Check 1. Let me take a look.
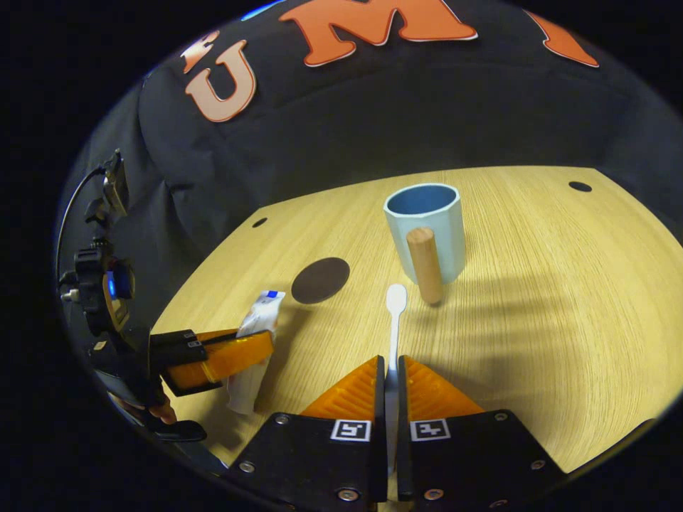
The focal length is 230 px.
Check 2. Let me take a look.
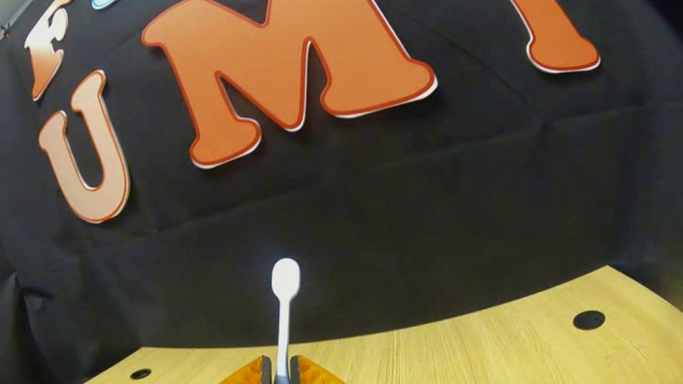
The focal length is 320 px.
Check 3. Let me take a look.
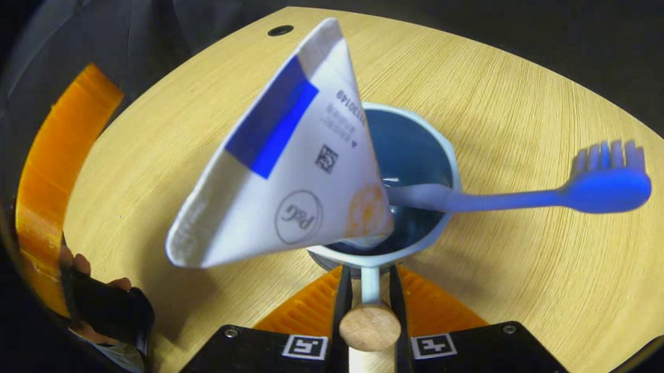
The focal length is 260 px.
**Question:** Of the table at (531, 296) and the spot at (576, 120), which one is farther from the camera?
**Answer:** The spot at (576, 120)

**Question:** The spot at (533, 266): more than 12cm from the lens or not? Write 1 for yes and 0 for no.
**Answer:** 1

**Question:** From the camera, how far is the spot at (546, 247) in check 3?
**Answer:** 16.0cm

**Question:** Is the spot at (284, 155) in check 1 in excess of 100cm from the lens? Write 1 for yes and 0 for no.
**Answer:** 0

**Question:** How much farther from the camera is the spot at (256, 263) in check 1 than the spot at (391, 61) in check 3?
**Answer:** 16.6cm

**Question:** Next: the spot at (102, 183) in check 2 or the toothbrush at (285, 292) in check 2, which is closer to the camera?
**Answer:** The toothbrush at (285, 292) in check 2

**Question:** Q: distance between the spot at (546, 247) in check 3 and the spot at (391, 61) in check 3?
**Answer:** 31.8cm

